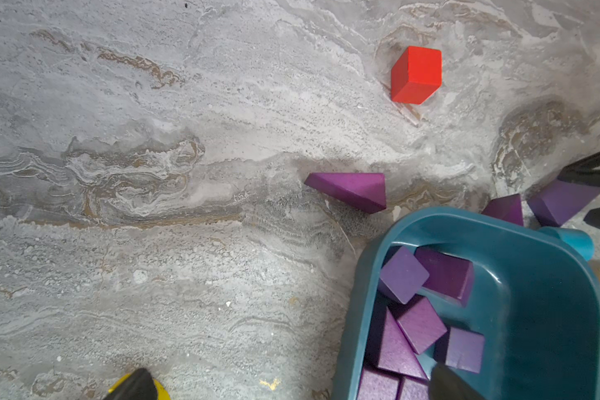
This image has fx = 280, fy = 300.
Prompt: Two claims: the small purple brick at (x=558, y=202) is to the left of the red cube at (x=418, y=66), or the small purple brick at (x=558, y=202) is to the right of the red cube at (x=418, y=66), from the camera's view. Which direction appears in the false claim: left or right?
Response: left

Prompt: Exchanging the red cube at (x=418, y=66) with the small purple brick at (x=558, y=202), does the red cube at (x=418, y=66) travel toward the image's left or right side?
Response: right

